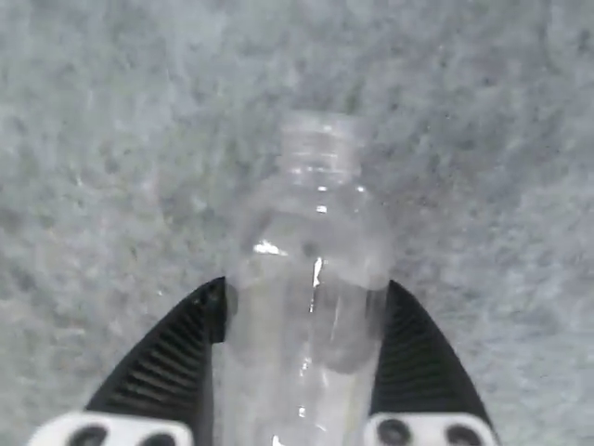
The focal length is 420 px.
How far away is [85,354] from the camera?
0.451 feet

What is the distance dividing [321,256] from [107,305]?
0.070 m

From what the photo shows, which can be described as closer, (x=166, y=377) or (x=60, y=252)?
(x=166, y=377)

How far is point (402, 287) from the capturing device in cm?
12.6

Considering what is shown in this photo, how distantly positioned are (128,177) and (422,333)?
89mm

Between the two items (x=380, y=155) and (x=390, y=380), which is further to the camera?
(x=380, y=155)

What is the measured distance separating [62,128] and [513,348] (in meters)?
0.155

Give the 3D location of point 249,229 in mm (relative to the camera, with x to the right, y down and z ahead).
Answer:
(-16, 1, 118)

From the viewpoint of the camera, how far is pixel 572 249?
0.131m

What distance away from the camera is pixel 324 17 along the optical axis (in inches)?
4.16

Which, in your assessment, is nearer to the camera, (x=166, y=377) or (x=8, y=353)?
(x=166, y=377)

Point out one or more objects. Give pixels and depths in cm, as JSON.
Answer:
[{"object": "open bottle", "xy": [311, 242], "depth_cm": 11.6}]

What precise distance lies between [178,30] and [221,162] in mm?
34

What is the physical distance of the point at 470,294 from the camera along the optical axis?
0.135 meters

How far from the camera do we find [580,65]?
11.2cm

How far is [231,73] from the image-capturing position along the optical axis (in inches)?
4.30

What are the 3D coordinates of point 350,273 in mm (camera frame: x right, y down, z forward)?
(13, 14, 119)

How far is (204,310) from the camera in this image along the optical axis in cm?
10.8
